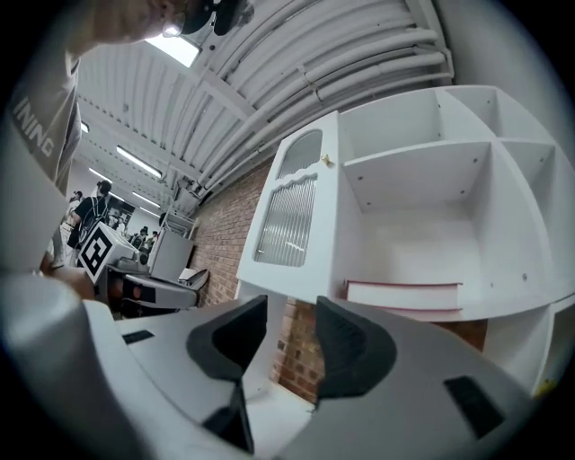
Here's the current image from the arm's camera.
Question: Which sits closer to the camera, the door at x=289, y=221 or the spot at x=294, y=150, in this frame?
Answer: door at x=289, y=221

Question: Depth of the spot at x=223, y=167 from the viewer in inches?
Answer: 66.7

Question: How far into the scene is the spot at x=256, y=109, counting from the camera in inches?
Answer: 48.8

